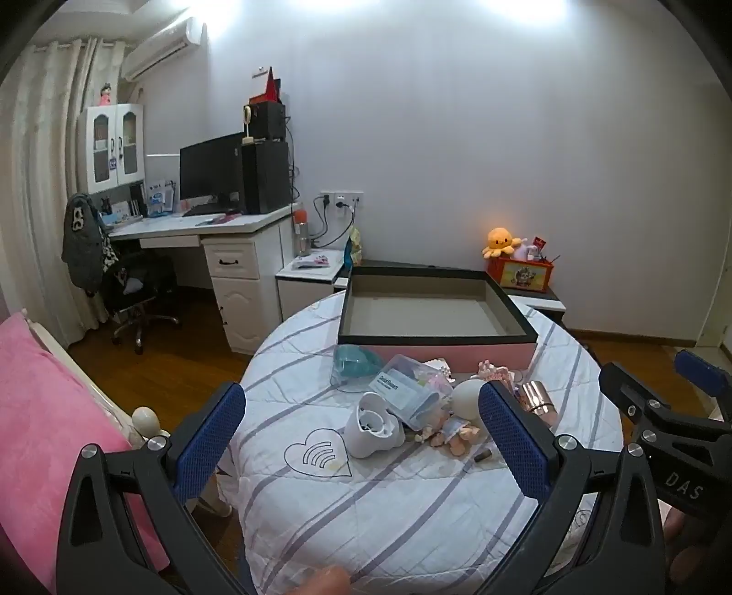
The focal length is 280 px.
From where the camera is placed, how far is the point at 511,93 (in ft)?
3.35

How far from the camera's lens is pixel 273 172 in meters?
1.27

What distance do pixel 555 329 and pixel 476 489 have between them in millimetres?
372

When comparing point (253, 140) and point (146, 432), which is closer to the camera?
point (146, 432)

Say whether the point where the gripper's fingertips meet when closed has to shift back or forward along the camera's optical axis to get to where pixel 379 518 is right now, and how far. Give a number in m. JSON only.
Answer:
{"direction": "forward", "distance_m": 0.059}

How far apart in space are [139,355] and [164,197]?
117.9 cm

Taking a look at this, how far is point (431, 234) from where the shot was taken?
4.885 feet

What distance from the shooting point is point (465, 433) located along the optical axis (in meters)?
0.24

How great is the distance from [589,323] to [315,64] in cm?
238.5

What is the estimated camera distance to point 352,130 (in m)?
1.31

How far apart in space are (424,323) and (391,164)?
46.11 inches

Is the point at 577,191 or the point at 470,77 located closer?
the point at 470,77

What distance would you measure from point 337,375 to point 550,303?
1.29 meters

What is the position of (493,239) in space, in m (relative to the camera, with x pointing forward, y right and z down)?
(1.283, 0.676, -0.313)

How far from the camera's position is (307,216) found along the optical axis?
5.161 ft

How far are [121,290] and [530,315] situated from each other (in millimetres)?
1920

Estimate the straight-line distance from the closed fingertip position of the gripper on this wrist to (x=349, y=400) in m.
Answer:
0.21

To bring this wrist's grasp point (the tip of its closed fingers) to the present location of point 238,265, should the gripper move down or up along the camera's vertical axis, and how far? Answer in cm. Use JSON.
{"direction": "up", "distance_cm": 19.9}

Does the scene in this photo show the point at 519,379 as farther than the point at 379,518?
Yes

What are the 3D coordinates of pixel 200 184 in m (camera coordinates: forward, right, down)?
(1.434, -0.981, -0.719)

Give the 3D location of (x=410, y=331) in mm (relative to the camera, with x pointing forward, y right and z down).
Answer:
(446, 81, 48)

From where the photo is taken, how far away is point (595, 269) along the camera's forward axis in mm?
1316

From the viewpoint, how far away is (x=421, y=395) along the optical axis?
26.5 centimetres

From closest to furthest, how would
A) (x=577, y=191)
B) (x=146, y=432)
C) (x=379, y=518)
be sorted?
(x=379, y=518) < (x=146, y=432) < (x=577, y=191)

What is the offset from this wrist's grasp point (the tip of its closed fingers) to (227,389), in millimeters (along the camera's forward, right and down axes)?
(-38, -49, -2)

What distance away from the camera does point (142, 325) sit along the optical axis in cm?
156.7

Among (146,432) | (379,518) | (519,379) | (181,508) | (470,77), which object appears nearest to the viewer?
(181,508)
